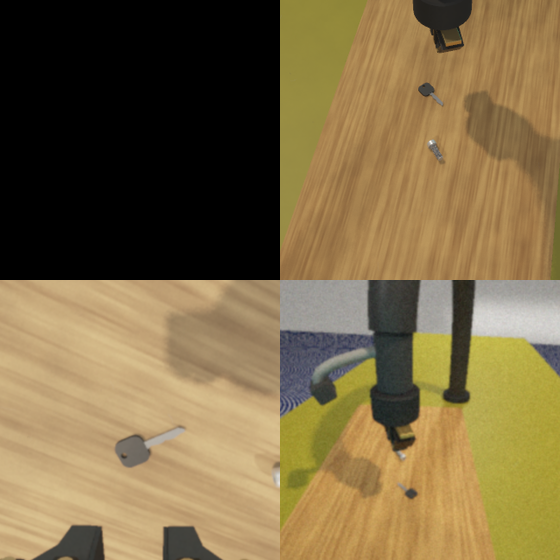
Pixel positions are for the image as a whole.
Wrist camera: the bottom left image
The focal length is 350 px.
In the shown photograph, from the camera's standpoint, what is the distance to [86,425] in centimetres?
21.8

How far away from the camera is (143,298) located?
0.189 meters

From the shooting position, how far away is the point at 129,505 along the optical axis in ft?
0.783

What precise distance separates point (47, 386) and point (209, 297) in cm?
10.5

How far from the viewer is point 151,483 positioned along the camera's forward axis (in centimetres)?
23.1

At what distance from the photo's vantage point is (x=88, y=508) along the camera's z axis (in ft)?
0.792

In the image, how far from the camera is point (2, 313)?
7.75 inches

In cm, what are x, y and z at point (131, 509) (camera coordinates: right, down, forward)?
(-0.6, 6.2, 24.0)

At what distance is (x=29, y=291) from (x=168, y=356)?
8.2 cm

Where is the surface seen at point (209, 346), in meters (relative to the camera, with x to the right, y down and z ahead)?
(0.039, -0.041, 0.195)

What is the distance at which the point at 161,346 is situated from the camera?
19.7cm

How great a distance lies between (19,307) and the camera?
0.195m
